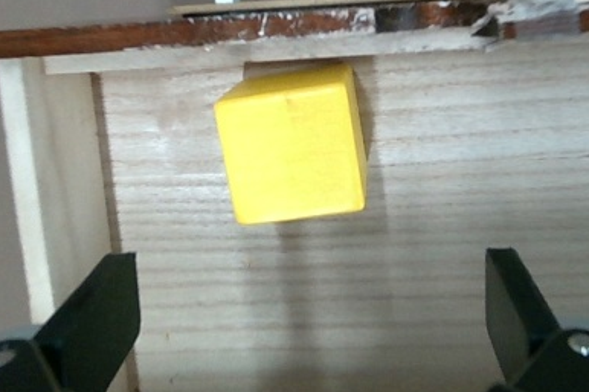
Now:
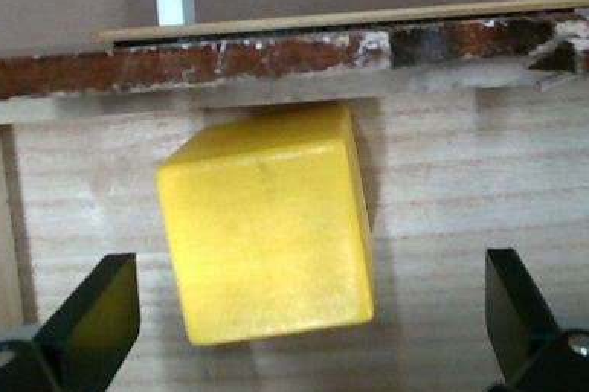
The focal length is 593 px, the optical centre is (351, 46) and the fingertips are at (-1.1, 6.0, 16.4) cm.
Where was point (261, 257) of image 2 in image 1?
[287, 163]
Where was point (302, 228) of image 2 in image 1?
[316, 144]
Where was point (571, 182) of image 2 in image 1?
[518, 125]
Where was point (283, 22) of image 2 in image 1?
[304, 1]
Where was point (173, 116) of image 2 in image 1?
[220, 71]
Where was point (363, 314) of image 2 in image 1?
[357, 206]
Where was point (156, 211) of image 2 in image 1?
[207, 141]
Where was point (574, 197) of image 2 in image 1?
[520, 136]
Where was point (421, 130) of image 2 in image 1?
[406, 84]
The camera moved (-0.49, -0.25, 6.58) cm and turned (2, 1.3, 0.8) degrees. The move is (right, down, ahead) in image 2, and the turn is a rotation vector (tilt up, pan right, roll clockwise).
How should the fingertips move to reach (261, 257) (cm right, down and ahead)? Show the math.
In image 1: (287, 163)
Lens distortion: small
Without the rotation = (287, 163) rotated by (-2, -1.3, -0.8) degrees = (275, 186)
Shift in y = 186 − 257 = -71 px
Pixels from centre = 186 − 46 = 140 px
Depth = (focal length × move down − pixels from centre × move ahead) ÷ shift = (593 × (-0.25) − 140 × 6.58) ÷ (-71) = (-148.25 − 921.2) ÷ (-71) = -1069.45 ÷ (-71) = 15.1 cm
Right of the camera = (x − centre x) × depth ÷ focal length = (261 − 351) × 15.1 ÷ 593 = -2.3 cm
Down from the camera = (y − centre y) × depth ÷ focal length = (257 − 46) × 15.1 ÷ 593 = 5.4 cm
Offset = (right, down, depth) − fingertips = (-2.3, 5.4, 15.1) − (-1.1, 6.0, 16.4) = (-1.2, -0.6, -1.3) cm
If I closed now, would that point be between the fingertips? yes
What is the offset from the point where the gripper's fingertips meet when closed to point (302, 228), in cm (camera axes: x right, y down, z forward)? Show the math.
In image 1: (316, 144)
Lens distortion: small
Without the rotation = (316, 144) rotated by (-2, -1.3, -0.8) degrees = (304, 166)
Shift in y = 166 − 228 = -62 px
Pixels from centre = 166 − 46 = 120 px
Depth = (focal length × move down − pixels from centre × move ahead) ÷ shift = (593 × (-0.25) − 120 × 6.58) ÷ (-62) = (-148.25 − 789.6) ÷ (-62) = -937.85 ÷ (-62) = 15.1 cm
Right of the camera = (x − centre x) × depth ÷ focal length = (302 − 351) × 15.1 ÷ 593 = -1.2 cm
Down from the camera = (y − centre y) × depth ÷ focal length = (228 − 46) × 15.1 ÷ 593 = 4.6 cm
Offset = (right, down, depth) − fingertips = (-1.2, 4.6, 15.1) − (-1.1, 6.0, 16.4) = (-0.1, -1.4, -1.3) cm
If I closed now, would that point be between the fingertips? maybe
